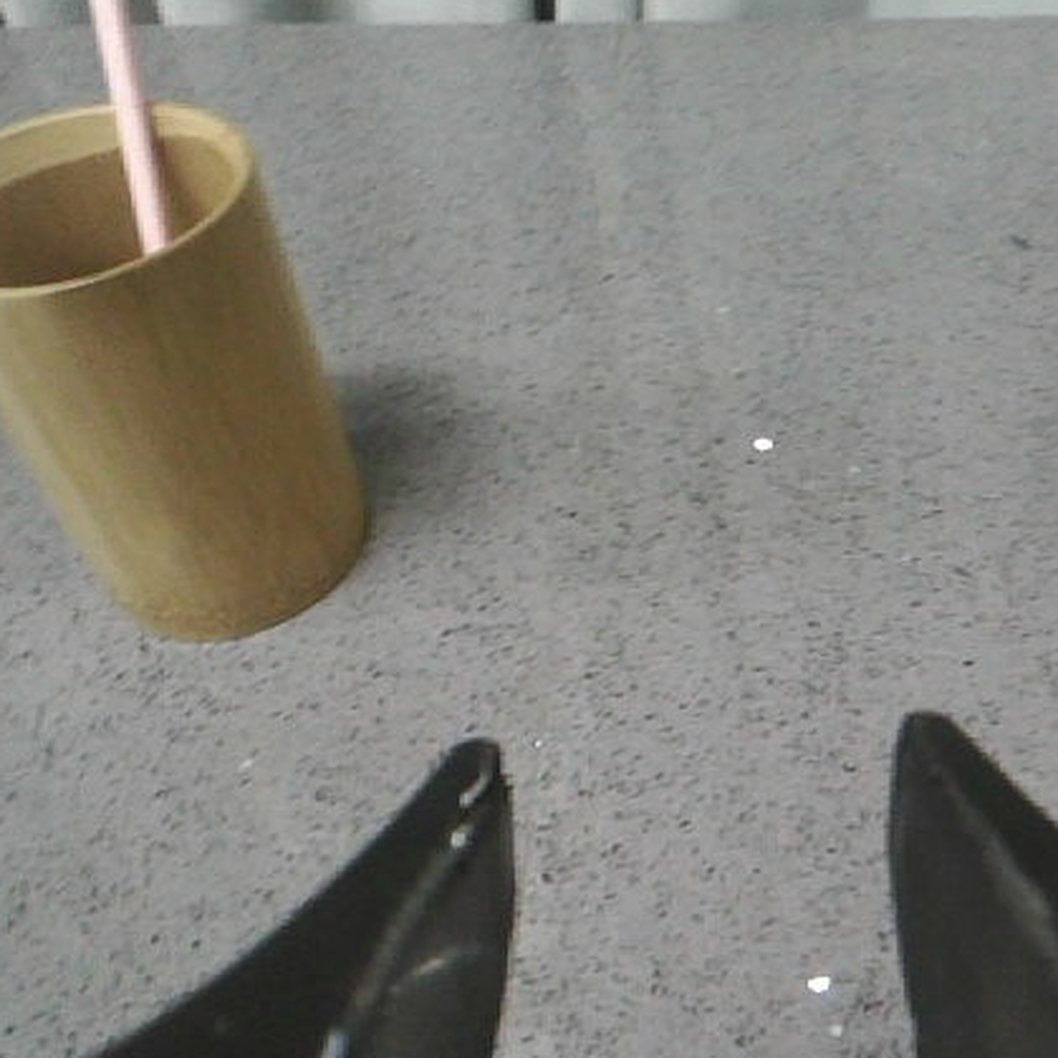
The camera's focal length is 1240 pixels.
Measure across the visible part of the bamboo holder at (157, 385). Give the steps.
True span ≈ 14.5 cm
Opposite edges: (24, 122), (317, 597)
Apparent span = √((317 - 24)² + (597 - 122)²) = 558 px
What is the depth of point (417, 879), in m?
0.086
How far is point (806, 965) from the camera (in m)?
0.292
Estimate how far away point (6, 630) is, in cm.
36.3
